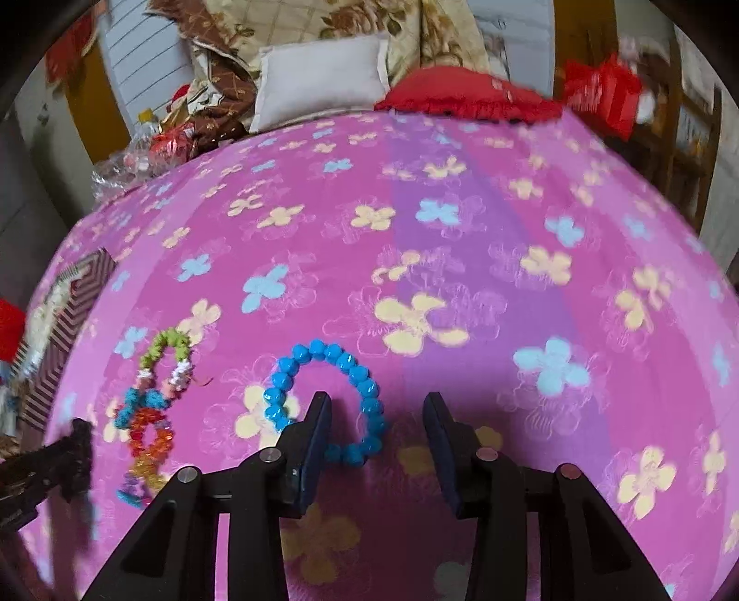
In terms of distance to the camera, between pixel (487, 531) and pixel (348, 457) the larger belongs to pixel (348, 457).
Of the two, pixel (459, 384) and pixel (545, 270), the farther is pixel (545, 270).
Of pixel (384, 253) and pixel (318, 406), the one farther from the camera is pixel (384, 253).
Seen from the camera, pixel (292, 250) lies at a depth of 20.8 cm.
